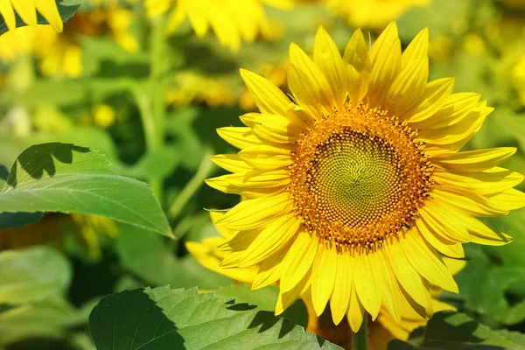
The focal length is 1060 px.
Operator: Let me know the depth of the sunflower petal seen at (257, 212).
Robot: The estimated depth of the sunflower petal seen at (257, 212) from the camera is 0.643m.
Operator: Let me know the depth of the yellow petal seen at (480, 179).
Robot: The estimated depth of the yellow petal seen at (480, 179) from the camera is 0.638m.
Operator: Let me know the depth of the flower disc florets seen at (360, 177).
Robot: The estimated depth of the flower disc florets seen at (360, 177) from the camera is 0.663m.
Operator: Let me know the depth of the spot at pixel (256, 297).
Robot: The estimated depth of the spot at pixel (256, 297) from the camera is 0.657m.
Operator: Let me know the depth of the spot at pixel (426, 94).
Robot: The estimated depth of the spot at pixel (426, 94) from the camera is 0.633m.
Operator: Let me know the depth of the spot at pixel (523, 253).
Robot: The estimated depth of the spot at pixel (523, 253) from the camera is 0.716m.
